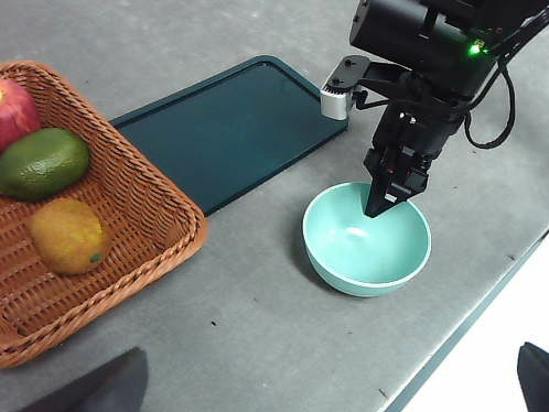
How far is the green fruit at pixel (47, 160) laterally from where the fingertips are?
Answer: Should be 25.1 cm left.
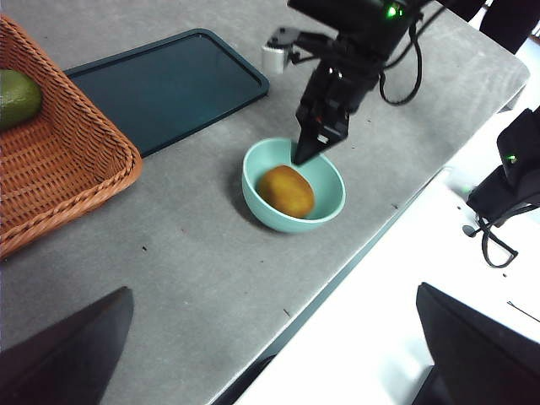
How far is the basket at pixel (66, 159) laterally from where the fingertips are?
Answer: Should be 22.4 cm left.
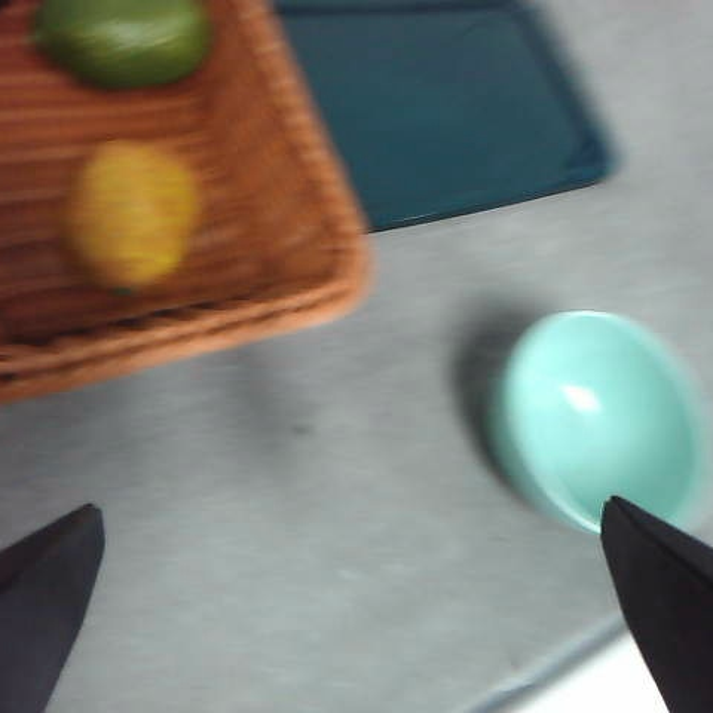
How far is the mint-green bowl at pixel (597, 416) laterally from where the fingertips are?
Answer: Should be 14.3 cm right.
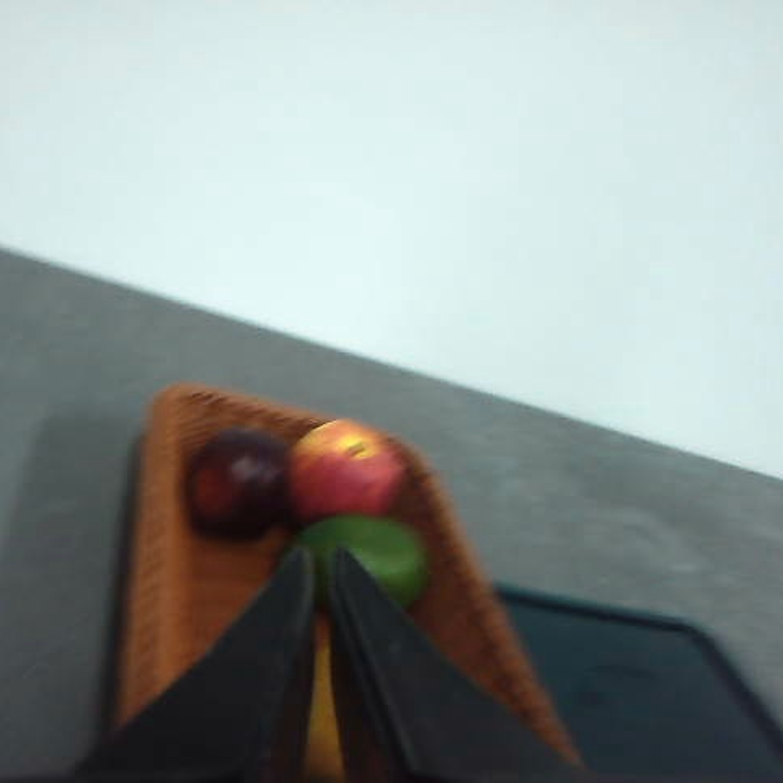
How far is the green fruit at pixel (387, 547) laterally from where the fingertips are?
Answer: Should be 3.5 cm right.
